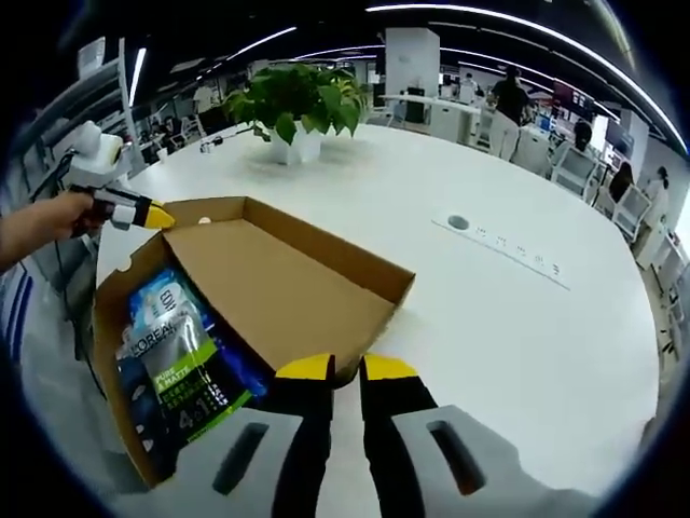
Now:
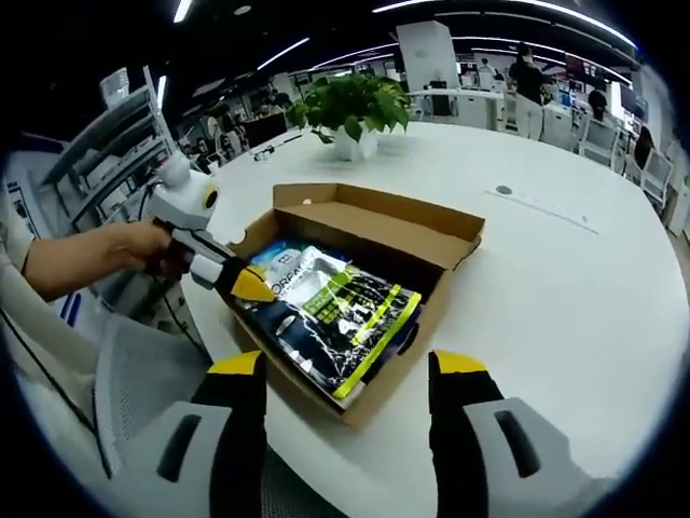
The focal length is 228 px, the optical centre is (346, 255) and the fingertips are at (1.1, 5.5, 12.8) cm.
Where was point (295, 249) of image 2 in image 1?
[179, 284]
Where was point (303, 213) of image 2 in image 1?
[191, 241]
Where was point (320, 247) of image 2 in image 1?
[196, 295]
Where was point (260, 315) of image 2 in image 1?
[124, 370]
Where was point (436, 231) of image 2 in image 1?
[350, 281]
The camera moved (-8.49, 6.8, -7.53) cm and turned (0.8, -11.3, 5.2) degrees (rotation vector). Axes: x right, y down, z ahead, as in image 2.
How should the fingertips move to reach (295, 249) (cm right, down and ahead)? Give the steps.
Same point in image 1: (179, 284)
Lens distortion: too large to triangulate
Depth by eye ≈ 34.5 cm
Right of the camera = (x − centre x) × depth / focal length = (295 − 346) × 34.5 / 228 = -7.7 cm
Down from the camera = (y − centre y) × depth / focal length = (249 − 255) × 34.5 / 228 = -0.9 cm
Offset = (right, down, depth) − fingertips = (-7.7, -0.9, 34.5) − (1.1, 5.5, 12.8) = (-8.8, -6.4, 21.7) cm
If I closed now, would that point be between the fingertips? no
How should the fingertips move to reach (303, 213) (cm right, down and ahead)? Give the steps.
Same point in image 1: (191, 241)
Lens distortion: too large to triangulate
Depth by eye ≈ 33.7 cm
Right of the camera ≈ -6.5 cm
Down from the camera ≈ -6.4 cm
Offset = (right, down, depth) − fingertips = (-6.5, -6.4, 33.7) − (1.1, 5.5, 12.8) = (-7.6, -11.9, 20.9) cm
If I closed now, would that point be between the fingertips? no
